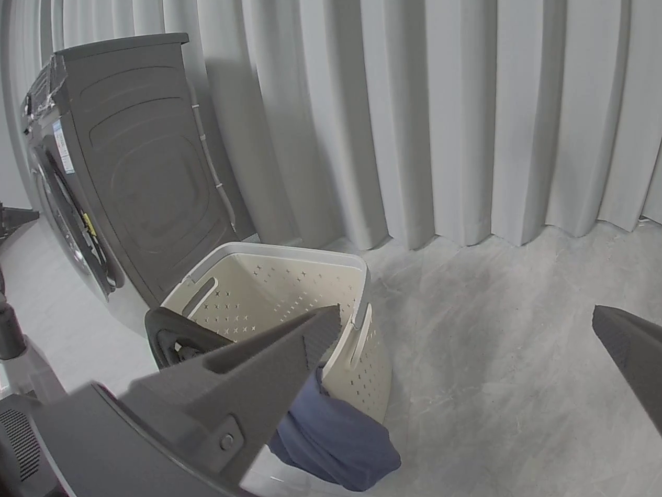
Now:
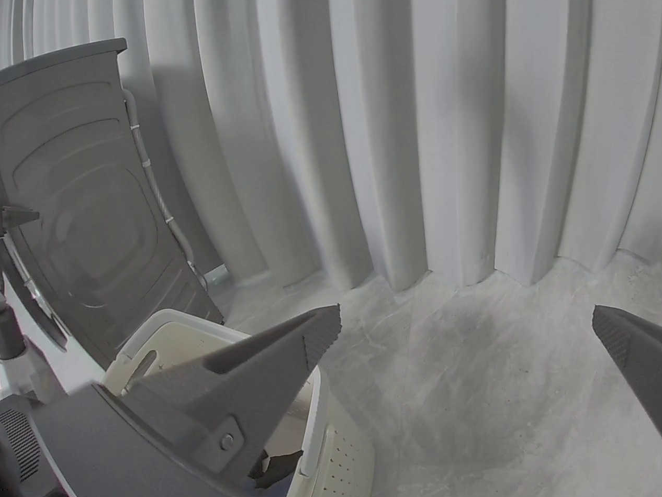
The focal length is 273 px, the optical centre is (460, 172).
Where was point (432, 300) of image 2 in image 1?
[438, 257]
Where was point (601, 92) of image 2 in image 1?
[574, 84]
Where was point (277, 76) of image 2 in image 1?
[320, 70]
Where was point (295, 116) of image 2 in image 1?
[335, 100]
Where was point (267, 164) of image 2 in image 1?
[304, 141]
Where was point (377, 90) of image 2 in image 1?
[400, 82]
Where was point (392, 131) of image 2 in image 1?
[410, 113]
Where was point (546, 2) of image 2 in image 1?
[527, 15]
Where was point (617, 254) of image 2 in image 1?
[597, 224]
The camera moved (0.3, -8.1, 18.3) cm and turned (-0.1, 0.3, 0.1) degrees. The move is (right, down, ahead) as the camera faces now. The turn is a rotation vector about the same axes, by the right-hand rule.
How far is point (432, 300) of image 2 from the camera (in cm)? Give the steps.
Same point in image 1: (438, 257)
Lens distortion: too large to triangulate
Depth by eye ~ 77.1 cm
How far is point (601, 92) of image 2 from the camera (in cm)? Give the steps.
Same point in image 1: (574, 84)
Lens distortion: too large to triangulate
Depth by eye ~ 62.6 cm
